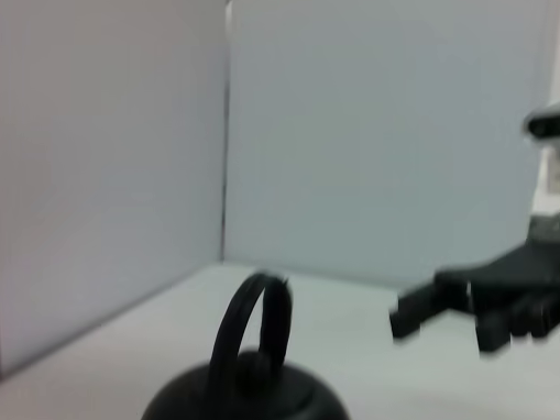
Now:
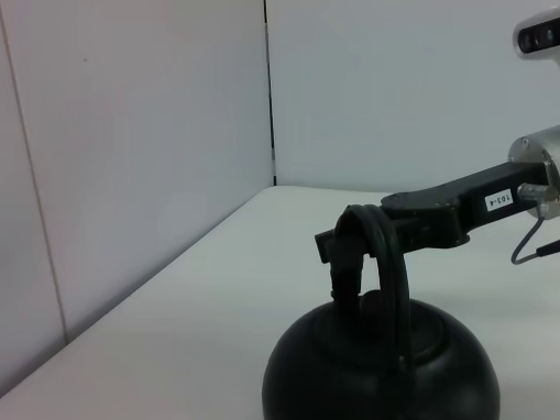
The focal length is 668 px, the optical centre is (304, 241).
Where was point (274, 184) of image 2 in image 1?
[221, 259]
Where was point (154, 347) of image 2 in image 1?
[83, 391]
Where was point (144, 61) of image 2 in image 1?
[111, 129]
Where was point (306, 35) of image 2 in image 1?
[264, 127]
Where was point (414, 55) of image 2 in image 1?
[358, 154]
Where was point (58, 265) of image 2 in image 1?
[2, 304]
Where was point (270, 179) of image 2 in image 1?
[216, 254]
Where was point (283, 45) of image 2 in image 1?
[242, 133]
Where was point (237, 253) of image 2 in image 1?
[176, 315]
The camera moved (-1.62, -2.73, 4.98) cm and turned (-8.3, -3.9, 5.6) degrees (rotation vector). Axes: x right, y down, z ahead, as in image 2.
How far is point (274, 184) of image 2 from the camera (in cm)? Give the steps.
Same point in image 1: (221, 259)
Lens distortion: small
Corrected for the turn = (221, 259) rotated by (8.3, 3.9, -5.6) degrees = (264, 168)
Parallax in y = 168 - 184 = -16 px
Pixels from centre = 168 - 241 = -73 px
Depth = (focal length * move down - pixels from centre * move ahead) / parallax = (668 * (-2.73) - (-73) * 4.98) / (-16) = (-1823.64 - (-363.54)) / (-16) = -1460.1 / (-16) = 91.3 cm
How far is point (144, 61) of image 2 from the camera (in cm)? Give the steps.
Same point in image 1: (111, 129)
Lens distortion: small
Corrected for the turn = (111, 129) rotated by (8.3, 3.9, -5.6) degrees = (139, 47)
Parallax in y = 47 - 61 = -14 px
Pixels from centre = 47 - 241 = -194 px
Depth = (focal length * move down - pixels from centre * move ahead) / parallax = (668 * (-2.73) - (-194) * 4.98) / (-14) = (-1823.64 - (-966.12)) / (-14) = -857.52 / (-14) = 61.3 cm
